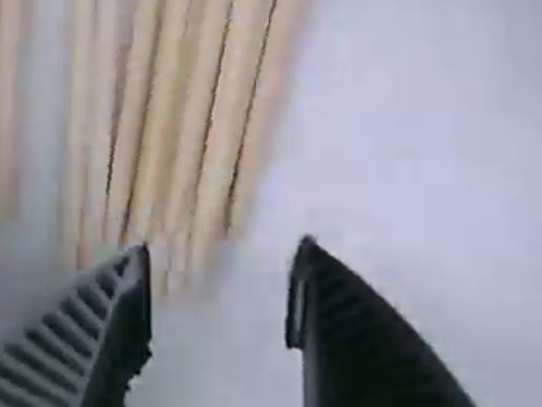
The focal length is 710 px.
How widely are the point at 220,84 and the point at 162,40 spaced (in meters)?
0.016

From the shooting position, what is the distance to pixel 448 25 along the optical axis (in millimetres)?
153

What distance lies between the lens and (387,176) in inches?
6.56

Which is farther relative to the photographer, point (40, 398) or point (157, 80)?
point (157, 80)

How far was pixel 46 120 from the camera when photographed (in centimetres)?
16.3

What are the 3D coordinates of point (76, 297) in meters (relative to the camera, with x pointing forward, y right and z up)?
(0.112, -0.031, -0.015)

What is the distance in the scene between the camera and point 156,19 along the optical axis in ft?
0.502

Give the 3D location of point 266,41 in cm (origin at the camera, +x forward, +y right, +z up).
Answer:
(15.4, -0.1, 3.5)

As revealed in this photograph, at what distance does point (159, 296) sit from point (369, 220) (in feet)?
0.183

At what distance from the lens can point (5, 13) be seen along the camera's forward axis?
153 millimetres

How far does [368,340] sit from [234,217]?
0.069 m

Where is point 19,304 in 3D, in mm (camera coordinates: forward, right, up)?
(183, -66, -27)

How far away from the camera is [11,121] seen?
16.3cm

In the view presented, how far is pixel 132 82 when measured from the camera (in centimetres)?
15.8

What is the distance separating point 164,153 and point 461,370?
9.1 cm

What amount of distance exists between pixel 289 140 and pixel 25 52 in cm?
6.4

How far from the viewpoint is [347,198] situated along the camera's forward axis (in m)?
0.169

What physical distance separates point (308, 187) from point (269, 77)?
0.092 feet

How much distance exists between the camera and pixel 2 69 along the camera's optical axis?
6.20 inches

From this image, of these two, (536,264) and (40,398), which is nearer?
(40,398)
